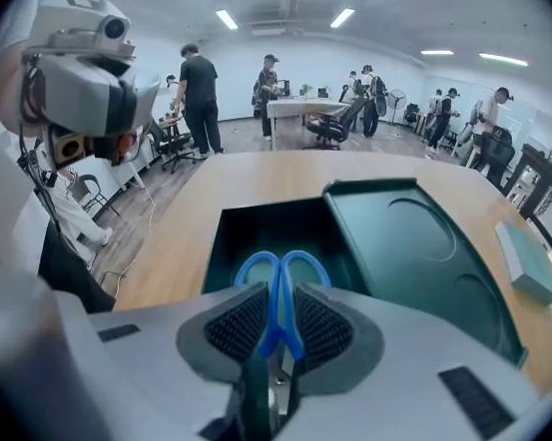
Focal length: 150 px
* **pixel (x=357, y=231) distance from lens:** 117 millimetres
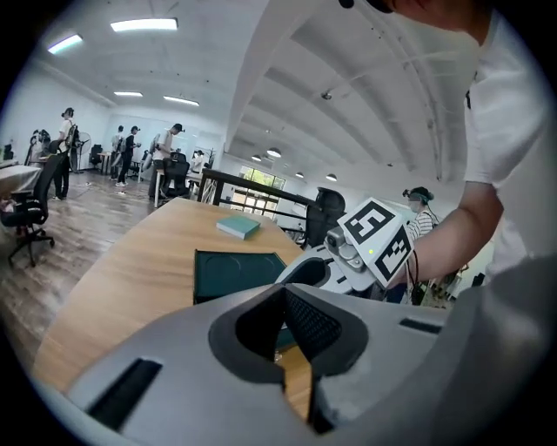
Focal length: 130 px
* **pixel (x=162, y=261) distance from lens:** 289 millimetres
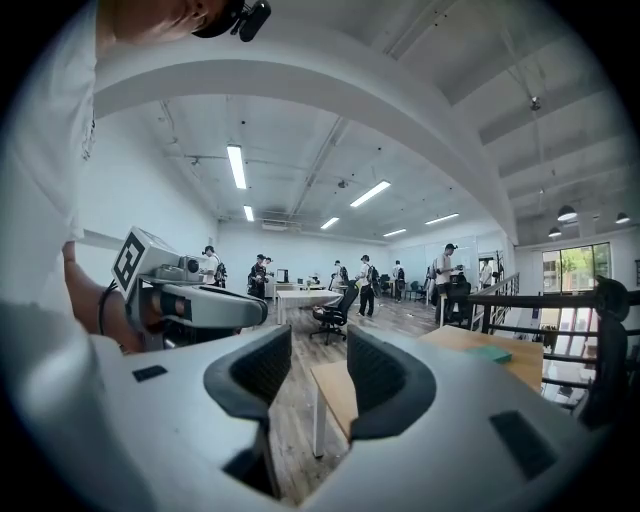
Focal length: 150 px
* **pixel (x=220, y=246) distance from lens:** 4988 millimetres
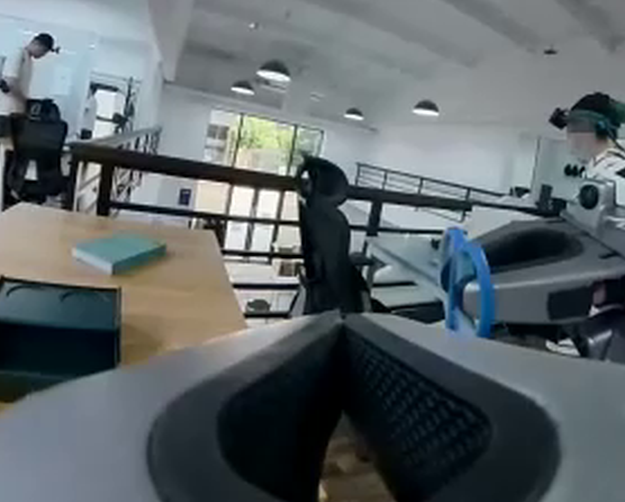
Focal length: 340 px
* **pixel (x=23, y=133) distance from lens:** 2151 millimetres
